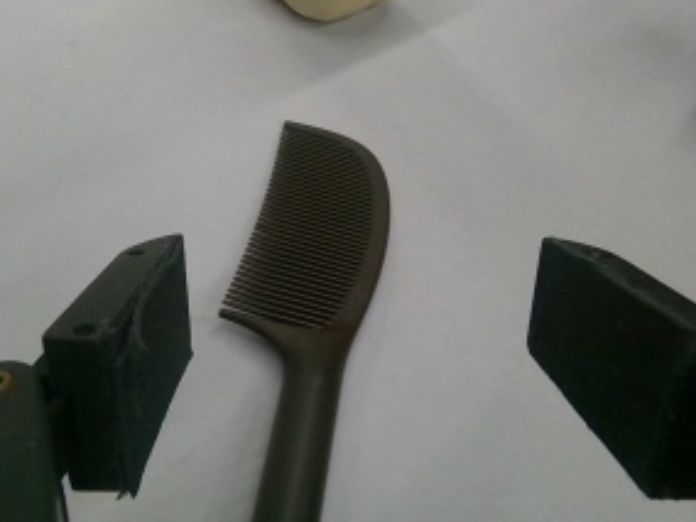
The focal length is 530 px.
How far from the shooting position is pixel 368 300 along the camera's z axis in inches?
7.70

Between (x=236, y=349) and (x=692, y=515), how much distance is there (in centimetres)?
17.7

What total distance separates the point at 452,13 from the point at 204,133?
0.197 meters

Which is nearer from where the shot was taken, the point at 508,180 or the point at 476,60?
the point at 508,180

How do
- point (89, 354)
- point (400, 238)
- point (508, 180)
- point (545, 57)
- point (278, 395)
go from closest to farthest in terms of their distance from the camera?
point (89, 354) < point (278, 395) < point (400, 238) < point (508, 180) < point (545, 57)

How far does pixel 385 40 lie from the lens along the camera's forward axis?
29.8 cm

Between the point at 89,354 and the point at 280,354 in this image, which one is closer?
the point at 89,354

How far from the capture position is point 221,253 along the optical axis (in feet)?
0.635

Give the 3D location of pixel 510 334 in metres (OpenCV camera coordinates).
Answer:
(0.065, 0.030, 0.219)

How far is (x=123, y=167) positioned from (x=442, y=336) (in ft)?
0.454

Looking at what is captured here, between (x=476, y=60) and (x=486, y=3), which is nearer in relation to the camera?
(x=476, y=60)

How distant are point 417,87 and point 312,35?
0.202 ft

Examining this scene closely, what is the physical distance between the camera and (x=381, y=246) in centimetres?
21.2

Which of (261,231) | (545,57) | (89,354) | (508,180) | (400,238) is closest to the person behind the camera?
(89,354)

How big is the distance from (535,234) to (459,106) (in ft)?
0.269

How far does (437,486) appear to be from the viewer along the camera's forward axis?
0.577ft

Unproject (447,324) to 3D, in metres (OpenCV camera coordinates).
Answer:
(0.038, 0.025, 0.211)

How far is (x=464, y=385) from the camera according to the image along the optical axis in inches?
7.84

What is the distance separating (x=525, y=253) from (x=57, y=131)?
0.667 feet

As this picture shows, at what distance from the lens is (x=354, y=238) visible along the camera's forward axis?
0.210 meters

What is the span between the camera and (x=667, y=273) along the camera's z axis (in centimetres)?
27.1

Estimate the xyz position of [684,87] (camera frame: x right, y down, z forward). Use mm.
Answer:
(229, -118, 380)

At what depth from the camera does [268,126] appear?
0.771ft
